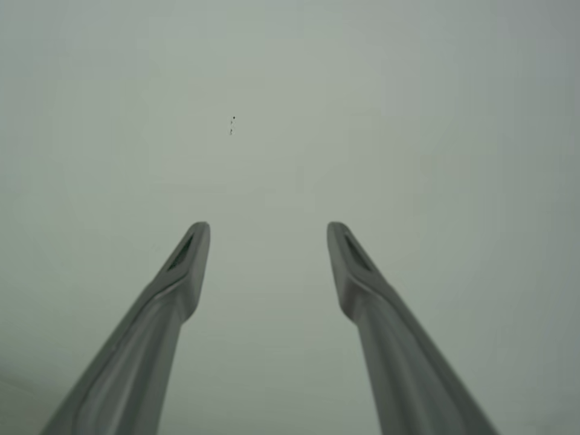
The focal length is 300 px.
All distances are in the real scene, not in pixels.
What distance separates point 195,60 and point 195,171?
0.183 m

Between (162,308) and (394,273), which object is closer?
(162,308)

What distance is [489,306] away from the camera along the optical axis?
0.510m

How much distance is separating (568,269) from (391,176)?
0.333 metres

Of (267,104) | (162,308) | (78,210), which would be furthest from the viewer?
(78,210)

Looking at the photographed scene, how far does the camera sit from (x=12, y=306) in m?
0.562

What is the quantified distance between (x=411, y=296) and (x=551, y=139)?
33.0cm

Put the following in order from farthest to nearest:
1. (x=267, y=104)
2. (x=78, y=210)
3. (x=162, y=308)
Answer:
1. (x=78, y=210)
2. (x=267, y=104)
3. (x=162, y=308)

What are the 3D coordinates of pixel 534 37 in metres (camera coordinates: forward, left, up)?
(0.463, -0.378, 0.278)

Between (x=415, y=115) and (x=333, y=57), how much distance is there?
6.23 inches

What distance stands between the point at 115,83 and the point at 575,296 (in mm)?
847

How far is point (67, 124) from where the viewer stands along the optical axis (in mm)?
486

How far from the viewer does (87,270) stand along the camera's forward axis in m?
0.552

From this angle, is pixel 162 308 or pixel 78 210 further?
pixel 78 210

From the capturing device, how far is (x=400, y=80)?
46.9cm

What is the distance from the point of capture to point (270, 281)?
527 millimetres

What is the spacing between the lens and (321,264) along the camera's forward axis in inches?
20.70

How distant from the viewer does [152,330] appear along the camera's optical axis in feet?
0.218

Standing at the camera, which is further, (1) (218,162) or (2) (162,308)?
(1) (218,162)

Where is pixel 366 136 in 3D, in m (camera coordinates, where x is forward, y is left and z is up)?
(0.484, -0.122, 0.131)

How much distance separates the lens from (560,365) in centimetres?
49.9

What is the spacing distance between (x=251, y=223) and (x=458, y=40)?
434 mm

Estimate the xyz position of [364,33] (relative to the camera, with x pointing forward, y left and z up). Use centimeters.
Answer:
(46.3, -11.6, 28.7)
